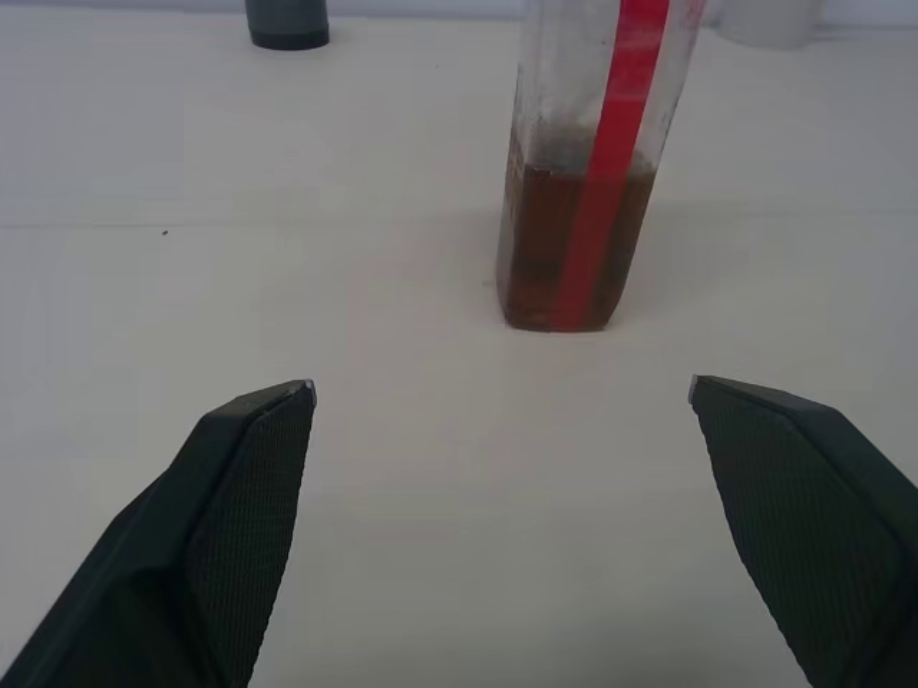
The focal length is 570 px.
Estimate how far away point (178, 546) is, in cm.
5.8
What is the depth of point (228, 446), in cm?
7.0
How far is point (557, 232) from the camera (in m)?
0.19
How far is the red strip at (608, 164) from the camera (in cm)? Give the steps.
Actual span ≈ 1.1 cm
Edge pixels: (590, 160), (627, 168)
Span in the image = √((627 - 590)² + (168 - 160)²) = 38 px
Depth = focal length × actual span / span in the image = 570 × 1.1 / 38 = 16.5 cm
